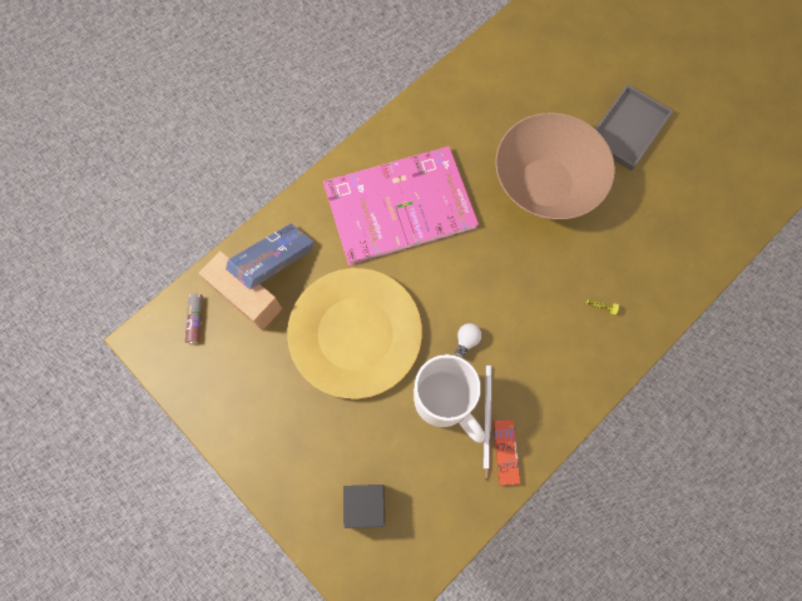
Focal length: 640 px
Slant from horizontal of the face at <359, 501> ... 0°
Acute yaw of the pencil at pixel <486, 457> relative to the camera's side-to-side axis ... 87°
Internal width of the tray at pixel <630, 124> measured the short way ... 0.071 m
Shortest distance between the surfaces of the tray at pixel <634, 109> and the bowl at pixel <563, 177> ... 0.032 m
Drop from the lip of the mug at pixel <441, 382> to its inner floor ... 0.093 m
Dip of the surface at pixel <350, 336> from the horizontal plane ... 0°
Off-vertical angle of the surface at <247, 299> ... 90°
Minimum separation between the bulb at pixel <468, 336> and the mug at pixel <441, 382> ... 0.020 m
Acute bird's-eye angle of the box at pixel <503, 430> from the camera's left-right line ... 86°
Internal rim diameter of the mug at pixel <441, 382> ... 0.070 m
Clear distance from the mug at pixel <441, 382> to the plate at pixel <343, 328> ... 0.018 m
